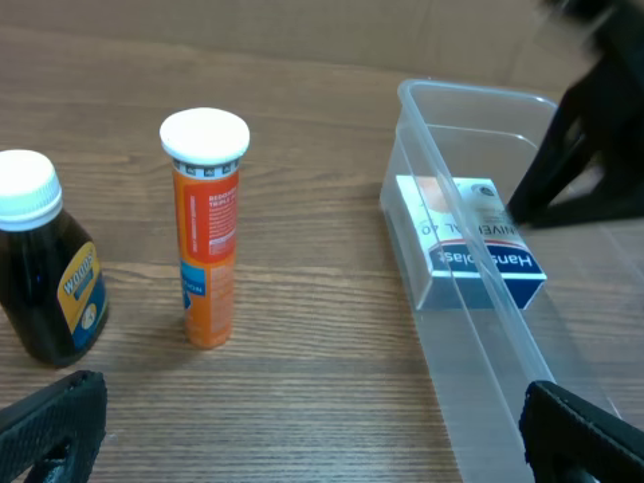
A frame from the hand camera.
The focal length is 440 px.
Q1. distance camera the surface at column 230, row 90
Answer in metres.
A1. 0.478 metres

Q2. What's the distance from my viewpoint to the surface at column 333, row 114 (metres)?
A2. 0.477 metres

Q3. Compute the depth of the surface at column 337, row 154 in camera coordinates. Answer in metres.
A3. 0.420 metres

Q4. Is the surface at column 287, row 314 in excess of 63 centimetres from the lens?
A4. no

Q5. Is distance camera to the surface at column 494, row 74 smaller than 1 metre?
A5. yes

